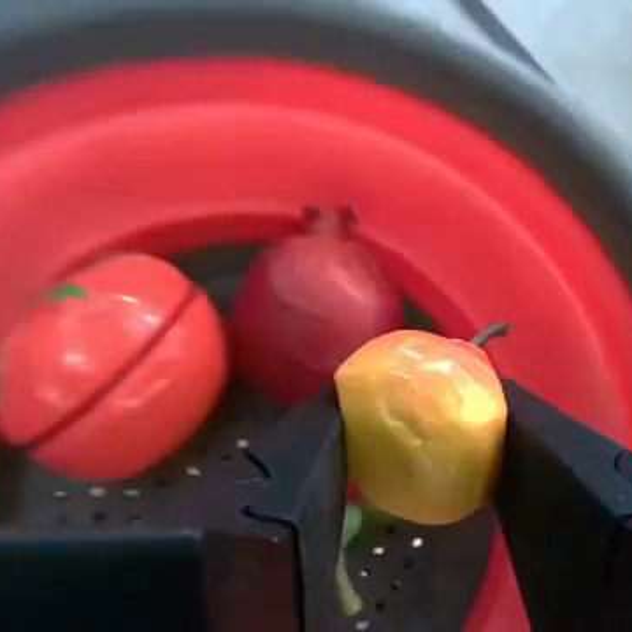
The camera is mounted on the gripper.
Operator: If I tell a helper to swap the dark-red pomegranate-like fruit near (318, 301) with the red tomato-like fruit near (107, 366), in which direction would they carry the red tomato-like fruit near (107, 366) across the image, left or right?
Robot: right
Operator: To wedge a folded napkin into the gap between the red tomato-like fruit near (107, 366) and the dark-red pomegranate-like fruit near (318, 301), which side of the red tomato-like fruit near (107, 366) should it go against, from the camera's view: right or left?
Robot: right
